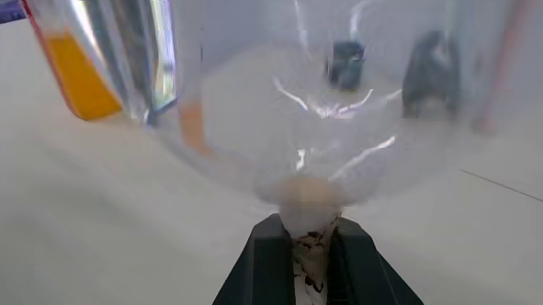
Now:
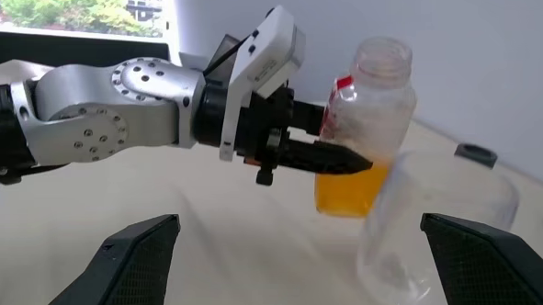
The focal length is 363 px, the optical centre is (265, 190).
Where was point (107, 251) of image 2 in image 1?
on the gripper
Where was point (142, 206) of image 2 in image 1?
out of view
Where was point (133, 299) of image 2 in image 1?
on the gripper
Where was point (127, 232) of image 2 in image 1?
on the gripper
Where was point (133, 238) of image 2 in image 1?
on the gripper
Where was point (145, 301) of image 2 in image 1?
on the gripper
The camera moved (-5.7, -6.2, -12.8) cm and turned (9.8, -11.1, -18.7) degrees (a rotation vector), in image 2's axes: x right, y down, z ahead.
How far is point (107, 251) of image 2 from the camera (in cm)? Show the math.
Same point in image 1: it moves with the camera, so can't triangulate
Depth by eye ~ 7.4 cm
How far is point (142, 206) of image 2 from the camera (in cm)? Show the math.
Same point in image 1: out of view, so can't triangulate
Depth by eye ~ 40.7 cm
